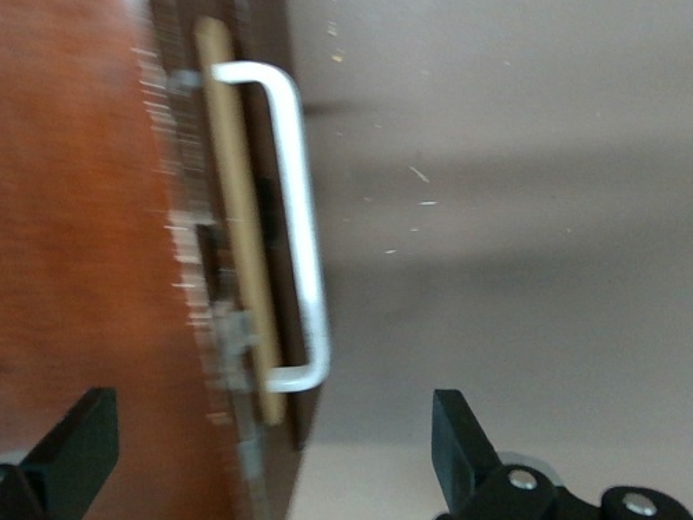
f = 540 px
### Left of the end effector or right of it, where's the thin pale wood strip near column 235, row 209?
left

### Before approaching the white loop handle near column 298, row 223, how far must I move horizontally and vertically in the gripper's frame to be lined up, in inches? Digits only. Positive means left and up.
(-0.2, 1.8)

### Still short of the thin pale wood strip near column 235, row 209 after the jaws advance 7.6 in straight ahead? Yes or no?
no

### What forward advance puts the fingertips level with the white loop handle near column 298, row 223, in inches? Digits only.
3.3

